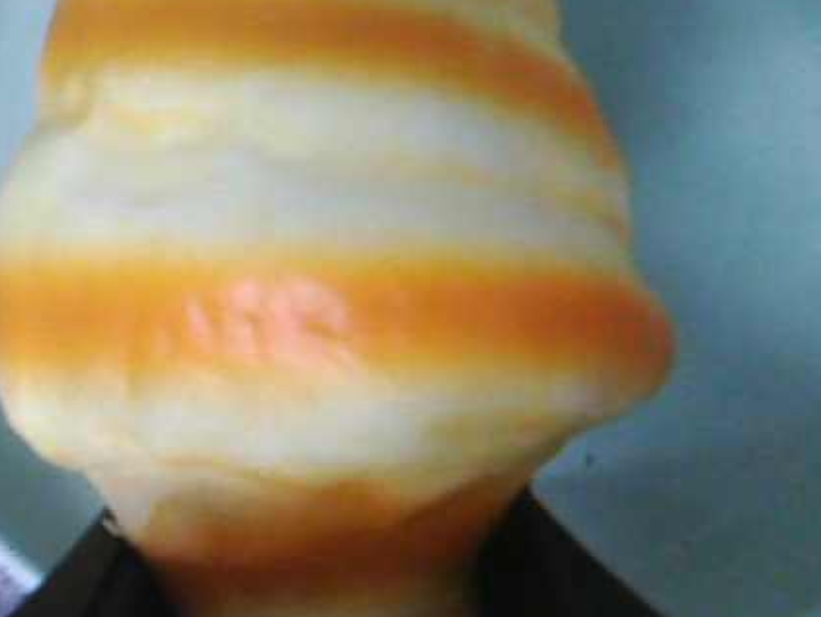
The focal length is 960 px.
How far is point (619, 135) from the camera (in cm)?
16.8
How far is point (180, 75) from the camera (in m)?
0.08
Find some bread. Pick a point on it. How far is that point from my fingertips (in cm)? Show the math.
Where the fingertips would meet: at (325, 563), depth ≈ 11.7 cm
Bread: at (312, 282), depth ≈ 7.5 cm
Forward = object depth - fingertip depth = 7.5 - 11.7 = -4.2 cm
Right of the fingertips ≈ -0.2 cm
Down from the fingertips ≈ -3.3 cm
Distance = √(forward² + right² + down²) = √((-4.2)² + (-0.2)² + (-3.3)²) = 5.3 cm
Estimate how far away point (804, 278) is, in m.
0.16
